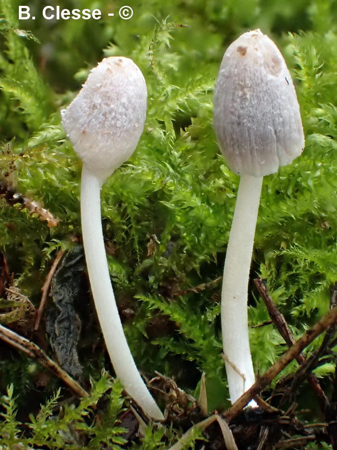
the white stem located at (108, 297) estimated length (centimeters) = 2.6
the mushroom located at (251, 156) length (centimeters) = 3.3
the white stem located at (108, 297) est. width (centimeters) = 0.2
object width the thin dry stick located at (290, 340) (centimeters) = 0.1
